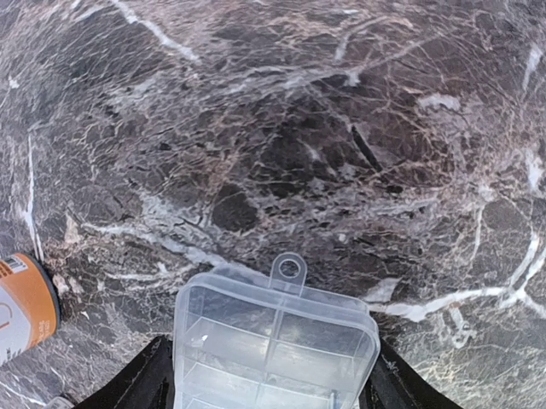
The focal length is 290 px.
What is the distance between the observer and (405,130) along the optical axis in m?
0.086

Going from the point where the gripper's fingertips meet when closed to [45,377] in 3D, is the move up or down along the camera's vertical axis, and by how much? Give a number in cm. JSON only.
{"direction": "down", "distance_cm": 7.7}

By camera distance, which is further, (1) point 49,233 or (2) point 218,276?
(1) point 49,233

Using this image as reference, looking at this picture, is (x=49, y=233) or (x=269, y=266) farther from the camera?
(x=49, y=233)

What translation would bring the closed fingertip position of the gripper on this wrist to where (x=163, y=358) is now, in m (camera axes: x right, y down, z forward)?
(-0.030, -0.007, -0.020)

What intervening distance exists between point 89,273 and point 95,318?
0.025 meters

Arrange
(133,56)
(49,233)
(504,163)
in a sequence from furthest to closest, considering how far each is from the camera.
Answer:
(49,233)
(133,56)
(504,163)

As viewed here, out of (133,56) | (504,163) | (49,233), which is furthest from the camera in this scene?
(49,233)

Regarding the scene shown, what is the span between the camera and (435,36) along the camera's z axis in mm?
78

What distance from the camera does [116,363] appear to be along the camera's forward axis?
4.96 inches

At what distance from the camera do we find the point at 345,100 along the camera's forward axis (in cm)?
8.9

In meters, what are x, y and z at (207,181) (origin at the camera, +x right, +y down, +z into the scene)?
(-0.020, -0.008, 0.102)

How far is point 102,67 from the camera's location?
0.346 feet

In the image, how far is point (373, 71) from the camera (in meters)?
0.085

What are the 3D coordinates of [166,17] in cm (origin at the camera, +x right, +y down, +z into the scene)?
(-4.0, -7.6, 9.7)

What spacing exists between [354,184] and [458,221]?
0.040m

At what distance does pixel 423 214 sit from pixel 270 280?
0.058 metres

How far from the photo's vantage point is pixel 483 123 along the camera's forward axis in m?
0.079

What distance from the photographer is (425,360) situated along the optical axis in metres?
0.093

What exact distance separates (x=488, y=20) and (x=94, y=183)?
174mm

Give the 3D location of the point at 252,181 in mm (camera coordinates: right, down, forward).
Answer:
(-4, -8, 98)

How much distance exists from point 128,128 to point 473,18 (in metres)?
0.141

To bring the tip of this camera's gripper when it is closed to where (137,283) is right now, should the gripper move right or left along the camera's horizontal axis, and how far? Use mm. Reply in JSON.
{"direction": "left", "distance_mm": 55}

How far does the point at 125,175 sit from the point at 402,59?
0.112 m

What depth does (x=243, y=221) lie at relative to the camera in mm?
101

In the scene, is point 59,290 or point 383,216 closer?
point 383,216

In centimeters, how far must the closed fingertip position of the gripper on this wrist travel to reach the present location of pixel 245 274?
2.9
